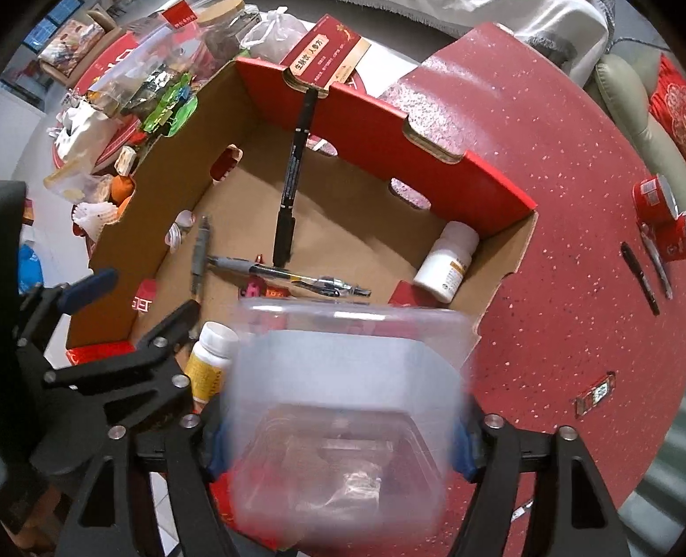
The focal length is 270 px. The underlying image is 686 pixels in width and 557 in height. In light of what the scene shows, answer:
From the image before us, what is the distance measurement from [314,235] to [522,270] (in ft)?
0.625

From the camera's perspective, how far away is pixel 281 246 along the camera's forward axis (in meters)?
0.209

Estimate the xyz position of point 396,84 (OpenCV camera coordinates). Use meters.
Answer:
(0.057, -0.209, 0.237)

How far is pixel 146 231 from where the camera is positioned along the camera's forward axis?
0.638 ft

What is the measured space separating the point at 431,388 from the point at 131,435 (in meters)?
0.096

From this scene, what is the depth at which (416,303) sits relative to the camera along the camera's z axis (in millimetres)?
204

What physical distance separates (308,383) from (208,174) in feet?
0.778

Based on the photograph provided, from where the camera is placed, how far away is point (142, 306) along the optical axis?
228 millimetres

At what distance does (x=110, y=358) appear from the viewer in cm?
8.6

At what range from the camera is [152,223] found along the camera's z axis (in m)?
0.198

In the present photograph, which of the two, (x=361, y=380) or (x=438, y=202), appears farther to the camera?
(x=438, y=202)

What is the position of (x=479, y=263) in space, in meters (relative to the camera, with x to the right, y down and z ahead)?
(0.097, -0.012, 0.179)

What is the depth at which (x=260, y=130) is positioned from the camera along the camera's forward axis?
23.4 cm

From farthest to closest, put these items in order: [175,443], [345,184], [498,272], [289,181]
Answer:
[345,184] → [289,181] → [498,272] → [175,443]

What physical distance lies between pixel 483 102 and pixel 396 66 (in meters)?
0.104

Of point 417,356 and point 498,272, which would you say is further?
point 498,272

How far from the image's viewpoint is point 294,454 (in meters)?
0.063

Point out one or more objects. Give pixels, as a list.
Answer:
- blurred clear plastic container (344, 368)
- red speckled table (582, 214)
